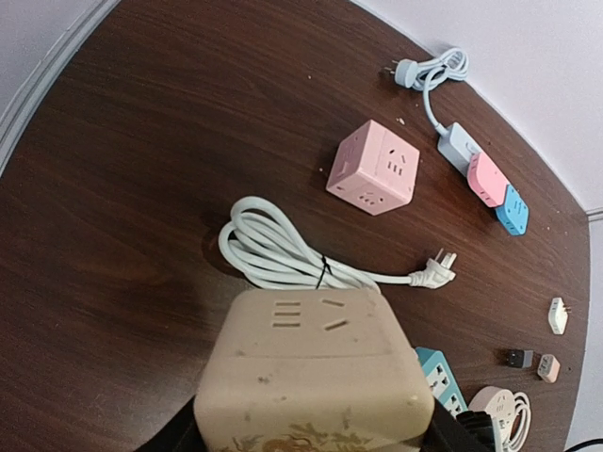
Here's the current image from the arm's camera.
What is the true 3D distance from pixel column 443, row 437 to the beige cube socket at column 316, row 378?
about 4 cm
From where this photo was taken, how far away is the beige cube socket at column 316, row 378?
about 7 cm
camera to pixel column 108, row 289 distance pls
about 21 cm
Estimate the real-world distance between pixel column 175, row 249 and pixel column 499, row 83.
about 57 cm
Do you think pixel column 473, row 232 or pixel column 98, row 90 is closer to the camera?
pixel column 98, row 90
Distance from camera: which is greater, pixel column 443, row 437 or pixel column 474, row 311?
pixel column 474, row 311
